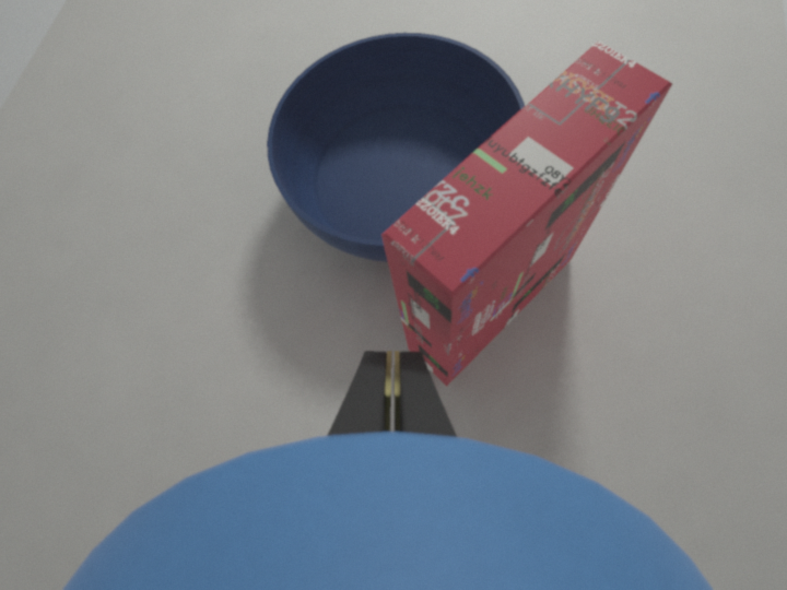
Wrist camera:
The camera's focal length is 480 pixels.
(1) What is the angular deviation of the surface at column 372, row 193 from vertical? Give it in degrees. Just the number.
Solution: 90
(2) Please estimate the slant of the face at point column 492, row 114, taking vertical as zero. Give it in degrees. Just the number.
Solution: 22
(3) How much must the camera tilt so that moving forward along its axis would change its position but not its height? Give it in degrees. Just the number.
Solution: 68
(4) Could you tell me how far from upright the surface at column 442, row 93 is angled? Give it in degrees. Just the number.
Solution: 32
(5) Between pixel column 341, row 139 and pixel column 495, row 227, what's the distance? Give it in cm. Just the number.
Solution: 15.8
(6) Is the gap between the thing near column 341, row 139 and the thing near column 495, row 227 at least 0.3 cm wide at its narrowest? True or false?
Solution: true
